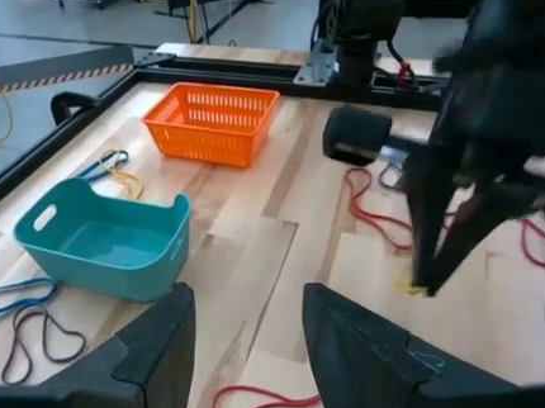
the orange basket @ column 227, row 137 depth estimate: 48.4 cm
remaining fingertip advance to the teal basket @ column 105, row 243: 30.3 cm
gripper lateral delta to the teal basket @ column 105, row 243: Left: 12.4 cm
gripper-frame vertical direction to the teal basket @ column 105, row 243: Down
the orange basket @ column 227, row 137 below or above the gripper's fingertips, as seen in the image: Above
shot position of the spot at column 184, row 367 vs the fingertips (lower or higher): Lower
